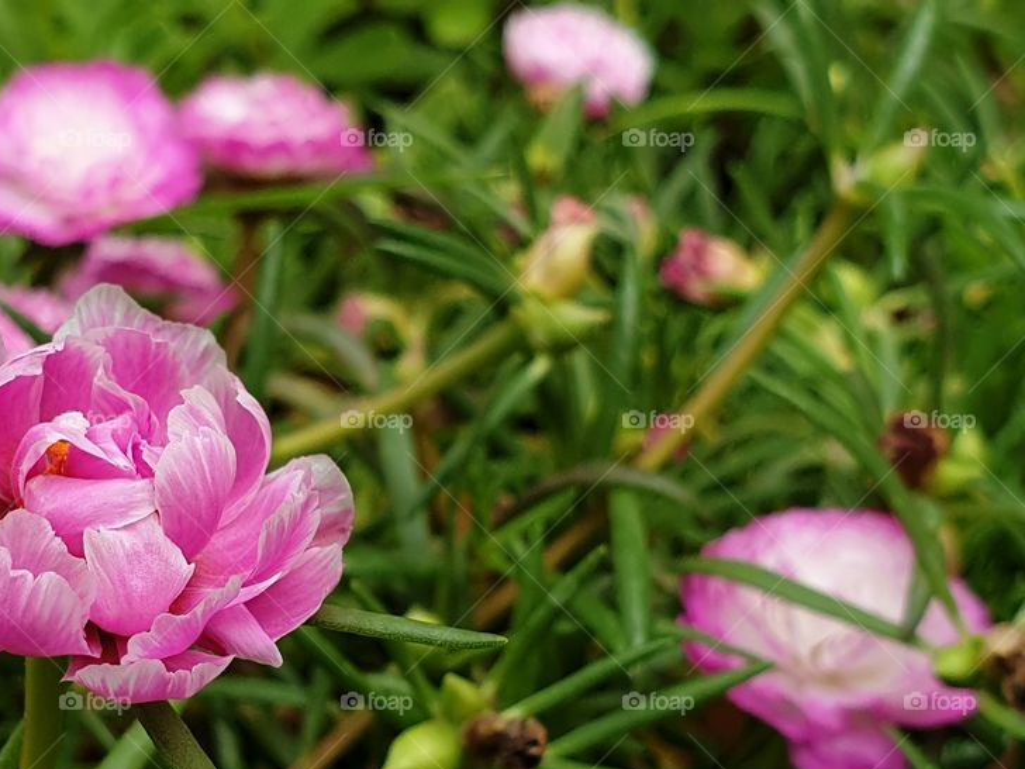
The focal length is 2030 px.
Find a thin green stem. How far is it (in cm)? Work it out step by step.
Position in the image: (403, 393)
Edge pixels: (276, 458), (521, 331)
Size in pixels = √((521 − 276)² + (458 − 331)²) = 276 px
True size ≈ 3.0 cm
Depth = focal length × true size / size in pixels = 2030 × 3.0 / 276 = 22.1 cm
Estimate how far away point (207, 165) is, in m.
0.270
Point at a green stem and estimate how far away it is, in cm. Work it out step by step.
Position in the image: (753, 335)
Edge pixels: (649, 471), (852, 206)
Size in pixels = √((852 − 649)² + (471 − 206)²) = 334 px
True size ≈ 3.5 cm
Depth = focal length × true size / size in pixels = 2030 × 3.5 / 334 = 21.3 cm
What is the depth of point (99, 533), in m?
0.138
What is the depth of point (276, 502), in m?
0.143
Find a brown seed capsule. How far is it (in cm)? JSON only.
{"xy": [506, 742], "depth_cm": 18.3}
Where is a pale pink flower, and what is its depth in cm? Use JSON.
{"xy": [100, 506], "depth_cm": 14.1}
